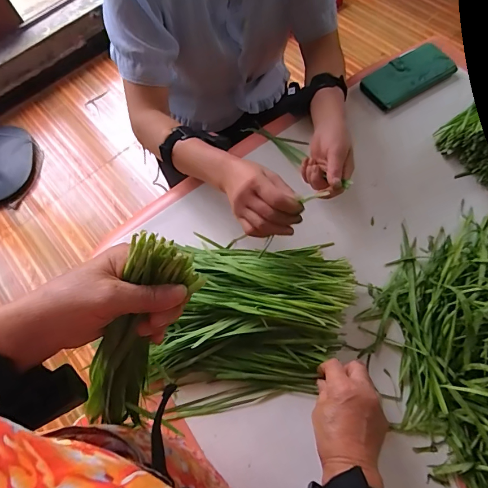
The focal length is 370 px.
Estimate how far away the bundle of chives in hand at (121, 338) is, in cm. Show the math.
Opposite edges: (173, 240), (113, 424)
Actual size ≈ 16.5 cm
Apparent size = sqrt((173 - 113)^2 + (424 - 240)^2) = 194 px
Depth = focal length * actual size / apparent size = 370 * 16.5 / 194 = 31.5 cm
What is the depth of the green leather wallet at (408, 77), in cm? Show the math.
Opposite edges: (368, 97), (446, 54)
Actual size ≈ 16.4 cm
Apparent size = sqrt((446 - 368)^2 + (97 - 54)^2) = 89 px
Depth = focal length * actual size / apparent size = 370 * 16.4 / 89 = 68.2 cm
